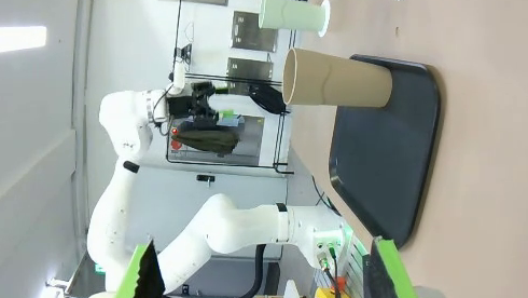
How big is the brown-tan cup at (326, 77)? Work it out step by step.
Actual span ≈ 17.0 cm
Edge pixels: (283, 76), (391, 79)
Span in pixels = √((391 - 283)² + (79 - 76)²) = 108 px
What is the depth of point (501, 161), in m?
0.33
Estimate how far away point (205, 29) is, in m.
4.13
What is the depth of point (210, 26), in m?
4.13
